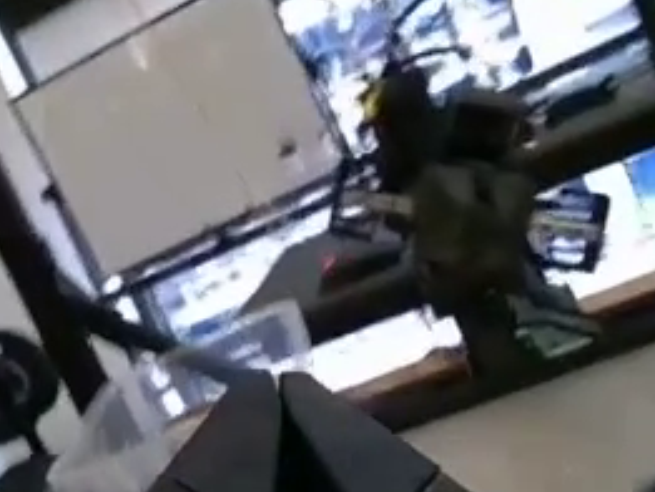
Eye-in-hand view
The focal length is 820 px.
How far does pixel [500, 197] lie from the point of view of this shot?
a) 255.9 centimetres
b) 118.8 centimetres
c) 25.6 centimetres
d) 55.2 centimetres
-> d)
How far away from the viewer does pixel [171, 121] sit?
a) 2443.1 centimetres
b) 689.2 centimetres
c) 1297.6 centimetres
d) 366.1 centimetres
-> d)
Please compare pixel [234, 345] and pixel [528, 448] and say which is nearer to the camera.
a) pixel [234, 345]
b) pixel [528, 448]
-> b)
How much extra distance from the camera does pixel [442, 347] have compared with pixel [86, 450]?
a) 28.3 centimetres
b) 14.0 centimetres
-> a)
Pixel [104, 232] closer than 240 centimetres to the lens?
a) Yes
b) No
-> b)
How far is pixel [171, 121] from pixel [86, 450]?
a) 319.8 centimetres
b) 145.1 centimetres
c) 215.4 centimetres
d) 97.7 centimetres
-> a)
